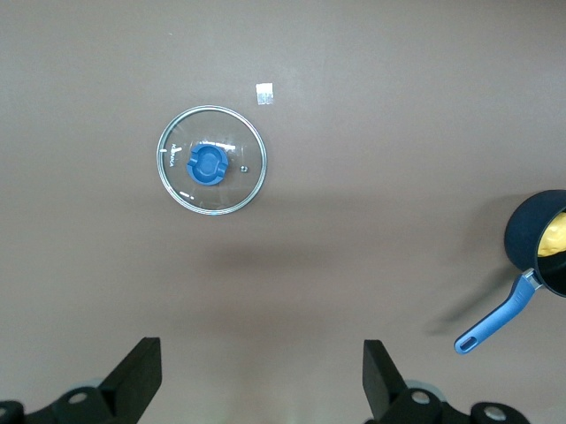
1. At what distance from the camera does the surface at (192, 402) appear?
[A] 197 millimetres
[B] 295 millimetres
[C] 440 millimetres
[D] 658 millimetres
[D]
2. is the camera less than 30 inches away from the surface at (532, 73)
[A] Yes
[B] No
[A]
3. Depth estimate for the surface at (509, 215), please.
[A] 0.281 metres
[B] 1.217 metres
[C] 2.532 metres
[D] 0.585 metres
[D]
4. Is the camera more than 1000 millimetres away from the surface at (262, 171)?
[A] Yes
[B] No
[B]
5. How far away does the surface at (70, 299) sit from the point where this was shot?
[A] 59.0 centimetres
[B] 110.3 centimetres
[A]
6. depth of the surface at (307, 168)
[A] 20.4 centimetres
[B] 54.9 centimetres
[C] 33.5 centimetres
[B]
